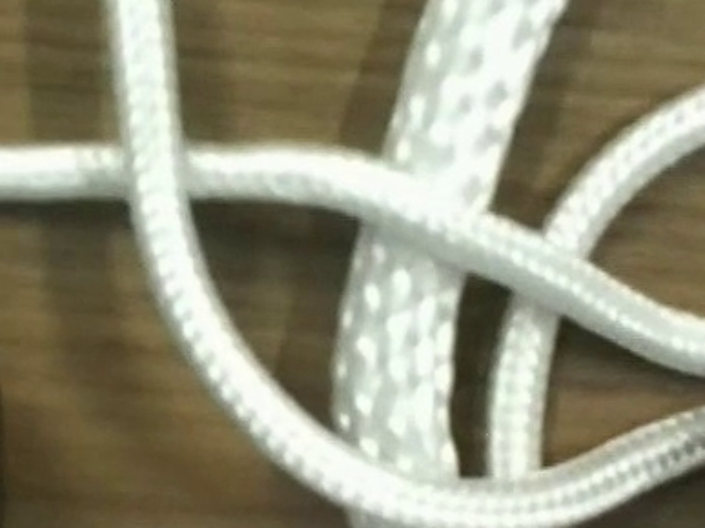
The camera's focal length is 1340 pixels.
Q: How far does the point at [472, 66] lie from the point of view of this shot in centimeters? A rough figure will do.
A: Approx. 15 centimetres
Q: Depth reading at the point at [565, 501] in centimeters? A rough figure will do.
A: Approx. 16 centimetres
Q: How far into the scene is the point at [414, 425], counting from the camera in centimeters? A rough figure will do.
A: Approx. 16 centimetres
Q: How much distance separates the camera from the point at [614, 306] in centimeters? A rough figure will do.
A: Approx. 16 centimetres
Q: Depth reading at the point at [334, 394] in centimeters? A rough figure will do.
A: Approx. 16 centimetres
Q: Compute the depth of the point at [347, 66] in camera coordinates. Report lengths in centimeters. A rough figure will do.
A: Approx. 16 centimetres
